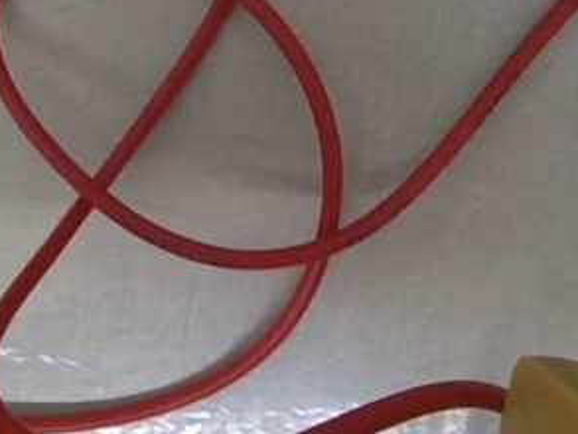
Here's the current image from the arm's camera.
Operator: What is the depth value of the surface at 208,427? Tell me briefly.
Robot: Relative to the camera, the surface at 208,427 sits at a depth of 147 mm.
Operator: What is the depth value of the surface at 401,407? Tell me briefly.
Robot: Relative to the camera, the surface at 401,407 sits at a depth of 143 mm.
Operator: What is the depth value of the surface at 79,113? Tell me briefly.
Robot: Relative to the camera, the surface at 79,113 sits at a depth of 134 mm.
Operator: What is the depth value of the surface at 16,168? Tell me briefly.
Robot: Relative to the camera, the surface at 16,168 sits at a depth of 138 mm.
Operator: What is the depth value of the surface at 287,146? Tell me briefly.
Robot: Relative to the camera, the surface at 287,146 sits at a depth of 134 mm.
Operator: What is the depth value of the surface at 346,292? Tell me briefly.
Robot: Relative to the camera, the surface at 346,292 sits at a depth of 139 mm.
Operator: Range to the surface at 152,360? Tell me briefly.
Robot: The distance between the lens and the surface at 152,360 is 145 mm.
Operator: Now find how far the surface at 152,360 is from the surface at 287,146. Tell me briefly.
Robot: The 3D distance between the surface at 287,146 and the surface at 152,360 comes to 47 mm.
